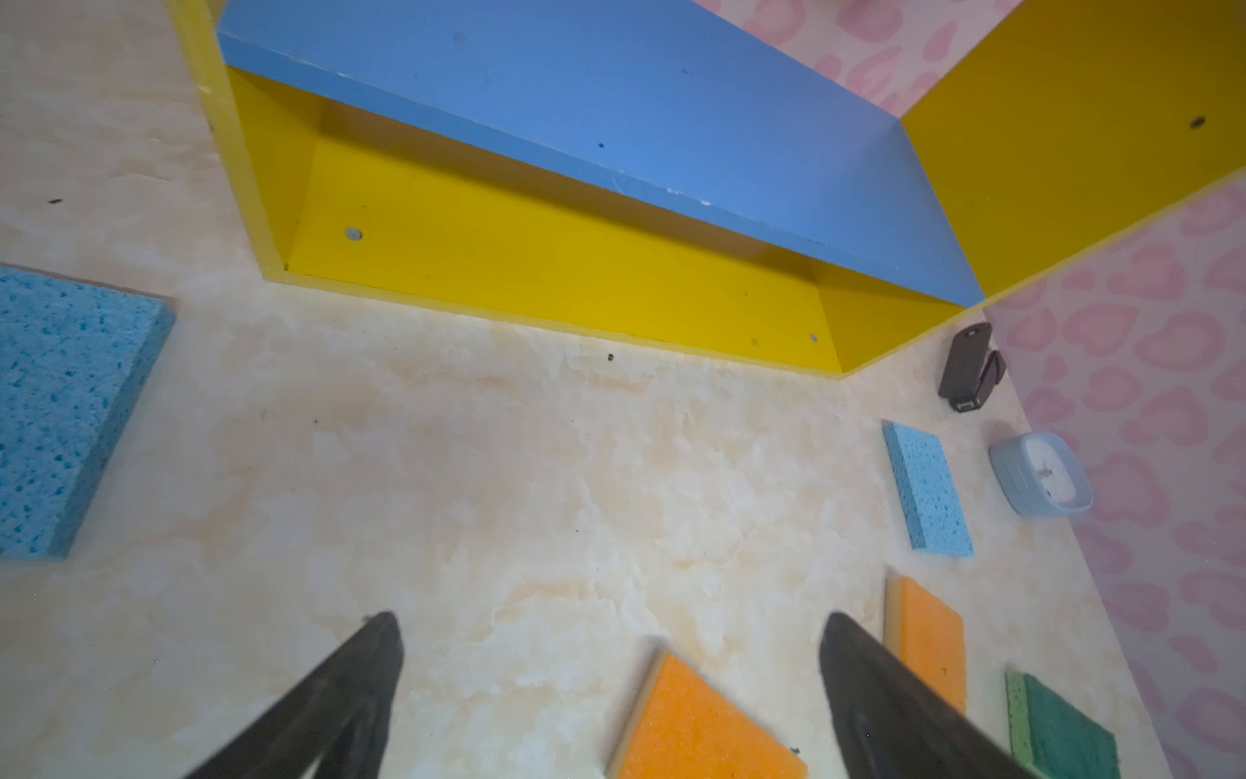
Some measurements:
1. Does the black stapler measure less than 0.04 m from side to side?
No
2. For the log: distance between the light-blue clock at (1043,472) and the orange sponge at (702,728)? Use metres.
0.531 m
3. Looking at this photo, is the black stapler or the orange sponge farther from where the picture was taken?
The black stapler
